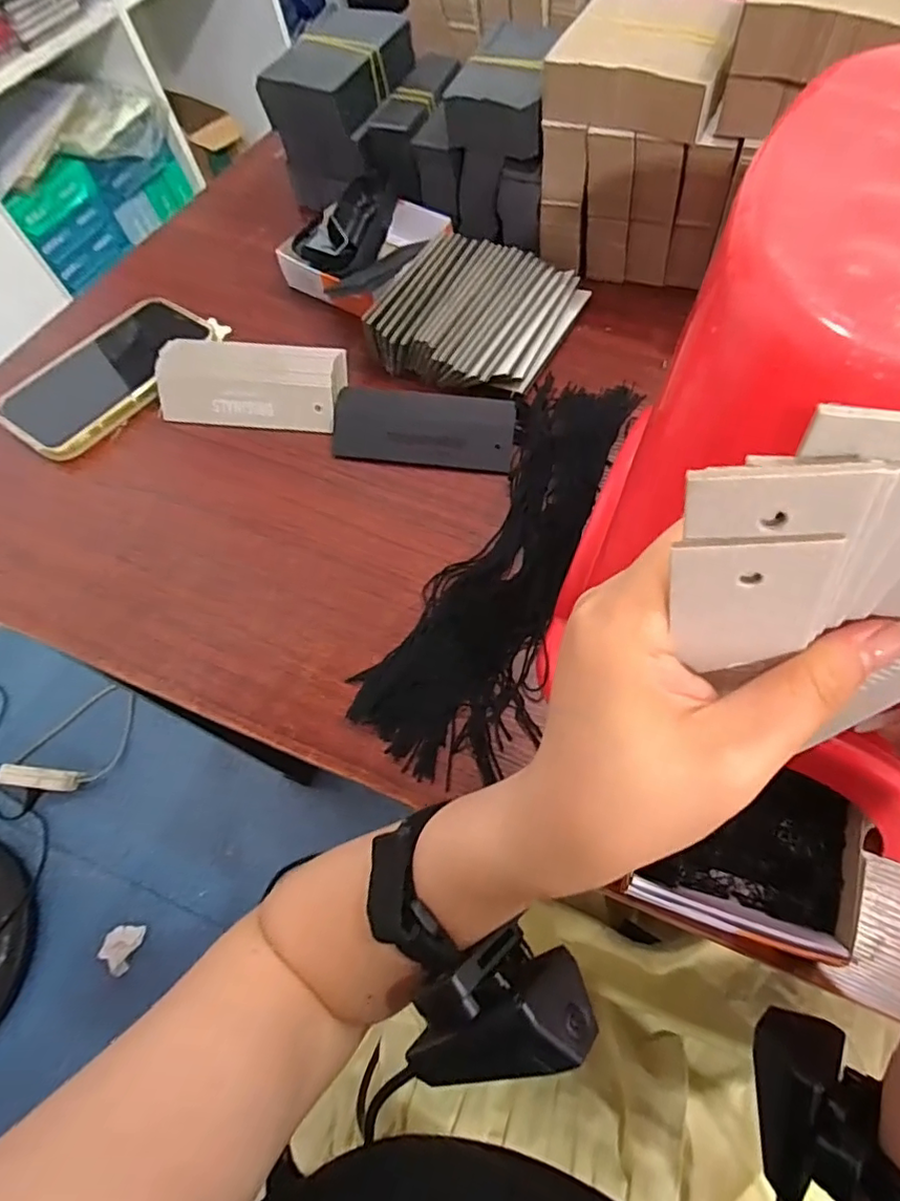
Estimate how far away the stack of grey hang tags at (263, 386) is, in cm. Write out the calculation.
Opposite edges: (155, 372), (346, 385)
True span ≈ 13.6 cm
Apparent span = sqrt((346 - 155)^2 + (385 - 372)^2) = 191 px
Focal length ≈ 590 px
Depth = focal length * true span / apparent span = 590 * 13.6 / 191 = 42.0 cm
